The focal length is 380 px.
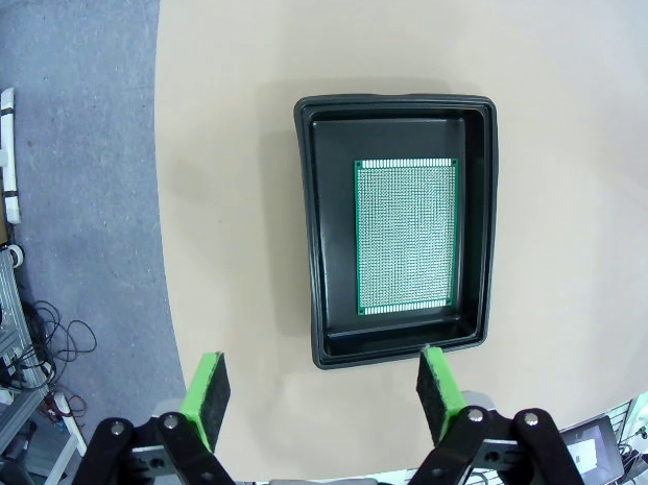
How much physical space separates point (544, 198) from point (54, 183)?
1.33 metres

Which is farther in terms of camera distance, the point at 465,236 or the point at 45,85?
the point at 45,85

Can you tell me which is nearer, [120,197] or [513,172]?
[513,172]

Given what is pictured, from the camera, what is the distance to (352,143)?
0.26 metres

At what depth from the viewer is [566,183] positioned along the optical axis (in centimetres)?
28.6

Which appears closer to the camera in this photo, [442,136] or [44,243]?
[442,136]

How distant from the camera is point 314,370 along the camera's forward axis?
0.31 m

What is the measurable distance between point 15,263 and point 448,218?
141.5 centimetres

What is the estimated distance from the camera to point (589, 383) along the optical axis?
359 millimetres

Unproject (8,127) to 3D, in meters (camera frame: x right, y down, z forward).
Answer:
(-1.072, -0.394, 0.915)

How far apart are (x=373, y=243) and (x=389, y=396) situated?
0.488ft

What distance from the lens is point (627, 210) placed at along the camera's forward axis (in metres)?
0.30

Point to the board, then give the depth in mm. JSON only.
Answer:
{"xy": [406, 236], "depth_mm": 282}

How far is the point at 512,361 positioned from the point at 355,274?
19.4cm

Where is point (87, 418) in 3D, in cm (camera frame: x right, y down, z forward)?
(-102.7, 76.3, 128.1)

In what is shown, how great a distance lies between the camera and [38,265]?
3.579 feet

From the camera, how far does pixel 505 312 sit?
0.31m

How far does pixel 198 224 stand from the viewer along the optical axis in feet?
0.86
